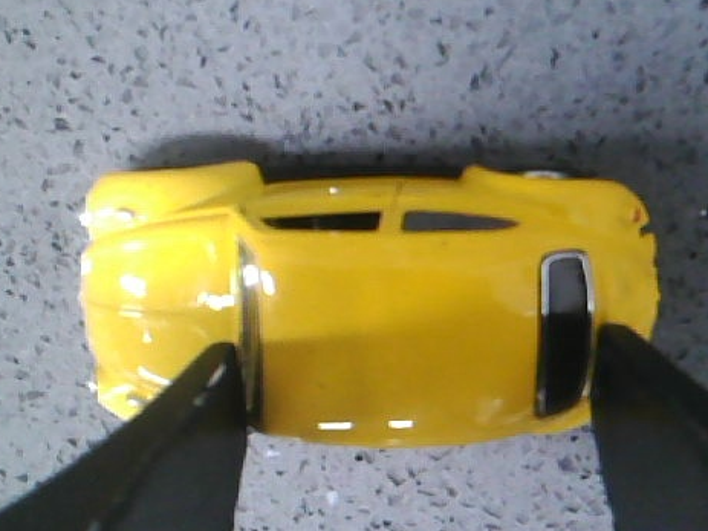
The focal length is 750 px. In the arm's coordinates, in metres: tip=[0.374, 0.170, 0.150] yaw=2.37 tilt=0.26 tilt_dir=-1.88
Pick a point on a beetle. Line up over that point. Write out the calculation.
Beetle: pixel (389, 297)
Spot straight below the gripper: (432, 392)
Offset right in the image ≈ -0.005 m
Offset up in the image ≈ 0.016 m
Image right, in the arm's axes = (cos(yaw), sin(yaw)) = (cos(2.37), sin(2.37)) = (-0.717, 0.697)
Image up, in the arm's axes = (-sin(yaw), cos(yaw)) = (-0.697, -0.717)
Move = offset right × image right + offset up × image up = -0.005 × (-0.717, 0.697) + 0.016 × (-0.697, -0.717) = (-0.008, -0.015) m
New position = tip + move = (0.374, 0.170) + (-0.008, -0.015) = (0.366, 0.155) m
Length of the move = √((-0.008)² + (-0.015)²) = 0.017 m
Lined up before the move (within 0.02 m)? 0.017 < 0.02, so yes
